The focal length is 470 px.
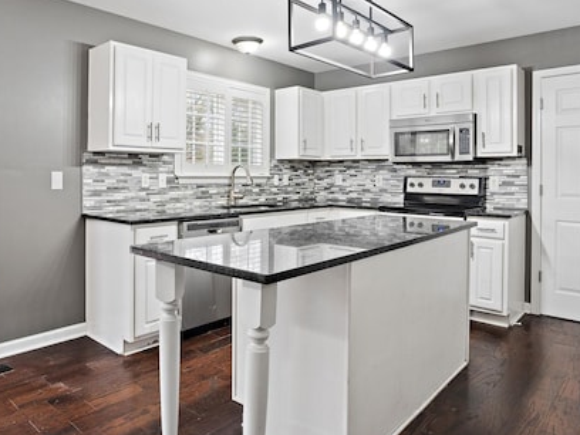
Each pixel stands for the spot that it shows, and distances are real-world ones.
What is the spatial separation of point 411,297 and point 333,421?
72cm

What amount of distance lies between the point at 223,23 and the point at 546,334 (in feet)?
11.5

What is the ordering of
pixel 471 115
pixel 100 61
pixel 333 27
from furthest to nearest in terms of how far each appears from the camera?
pixel 471 115, pixel 100 61, pixel 333 27

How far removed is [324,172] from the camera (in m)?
5.73

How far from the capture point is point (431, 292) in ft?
8.50

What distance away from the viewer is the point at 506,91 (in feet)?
13.7

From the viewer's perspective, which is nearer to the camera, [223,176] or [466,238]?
[466,238]

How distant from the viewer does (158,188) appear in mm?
3910

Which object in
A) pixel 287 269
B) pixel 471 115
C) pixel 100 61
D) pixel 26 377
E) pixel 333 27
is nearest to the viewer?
pixel 287 269

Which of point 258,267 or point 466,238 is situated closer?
point 258,267

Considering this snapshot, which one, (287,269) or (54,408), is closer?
(287,269)

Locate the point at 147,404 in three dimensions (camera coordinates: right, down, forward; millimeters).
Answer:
(-750, 970, 2460)

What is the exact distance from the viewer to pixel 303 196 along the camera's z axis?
18.5 feet

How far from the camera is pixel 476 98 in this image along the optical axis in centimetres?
433

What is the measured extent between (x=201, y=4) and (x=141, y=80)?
718mm

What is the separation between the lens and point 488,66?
15.0ft

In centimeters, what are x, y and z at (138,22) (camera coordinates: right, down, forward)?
(-124, -160, 366)

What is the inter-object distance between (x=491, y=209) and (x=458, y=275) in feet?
5.67

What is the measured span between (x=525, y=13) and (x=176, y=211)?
10.4 ft

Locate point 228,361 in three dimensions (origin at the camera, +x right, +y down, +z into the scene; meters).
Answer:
(-0.41, 0.92, 3.07)

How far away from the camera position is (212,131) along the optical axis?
4.40 meters

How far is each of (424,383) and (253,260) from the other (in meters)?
1.37

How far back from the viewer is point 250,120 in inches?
191
